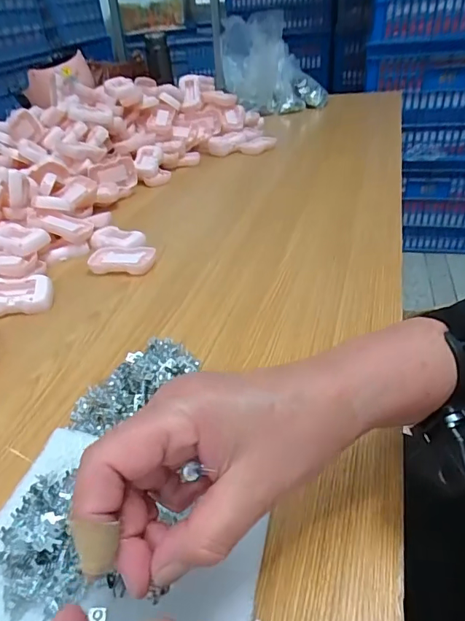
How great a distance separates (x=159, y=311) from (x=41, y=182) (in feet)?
1.305

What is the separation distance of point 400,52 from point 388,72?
0.214 ft

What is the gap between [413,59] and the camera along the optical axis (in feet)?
5.391

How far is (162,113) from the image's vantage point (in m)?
1.064

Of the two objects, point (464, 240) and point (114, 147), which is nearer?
point (114, 147)

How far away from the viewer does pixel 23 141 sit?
0.872m

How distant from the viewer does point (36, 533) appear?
0.266 metres

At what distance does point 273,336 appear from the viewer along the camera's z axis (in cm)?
48.0

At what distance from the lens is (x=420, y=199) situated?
2.054 meters

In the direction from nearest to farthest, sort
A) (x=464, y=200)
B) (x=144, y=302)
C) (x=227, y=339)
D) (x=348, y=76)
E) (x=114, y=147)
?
(x=227, y=339) → (x=144, y=302) → (x=114, y=147) → (x=464, y=200) → (x=348, y=76)

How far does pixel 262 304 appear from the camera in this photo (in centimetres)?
54.3

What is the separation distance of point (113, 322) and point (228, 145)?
0.686 metres

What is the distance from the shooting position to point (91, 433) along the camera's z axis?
1.207 feet

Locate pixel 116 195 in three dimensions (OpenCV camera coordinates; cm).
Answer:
(-21.7, -21.1, 85.1)

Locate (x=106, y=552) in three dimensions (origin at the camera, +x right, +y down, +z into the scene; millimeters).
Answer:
(-48, 92, 164)

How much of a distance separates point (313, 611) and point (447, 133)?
80.08 inches

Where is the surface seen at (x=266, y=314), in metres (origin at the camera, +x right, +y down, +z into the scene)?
(0.039, 0.005, 0.522)

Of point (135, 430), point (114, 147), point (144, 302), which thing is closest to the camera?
point (135, 430)

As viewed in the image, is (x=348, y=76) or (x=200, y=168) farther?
(x=348, y=76)

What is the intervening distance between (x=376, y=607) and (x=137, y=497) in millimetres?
162

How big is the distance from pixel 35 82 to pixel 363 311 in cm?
129.7

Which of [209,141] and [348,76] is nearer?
[209,141]

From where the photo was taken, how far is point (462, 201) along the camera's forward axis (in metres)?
2.086
